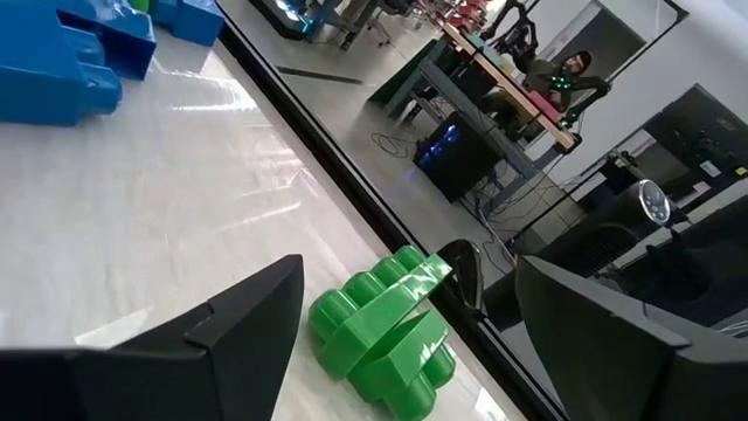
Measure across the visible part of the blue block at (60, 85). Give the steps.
True size ≈ 5.6 cm
Endpoints: (60, 25), (60, 124)
Apparent size = 124 - 25 = 99 px
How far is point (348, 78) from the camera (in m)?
3.241
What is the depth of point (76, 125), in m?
0.211
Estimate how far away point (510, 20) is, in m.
3.306
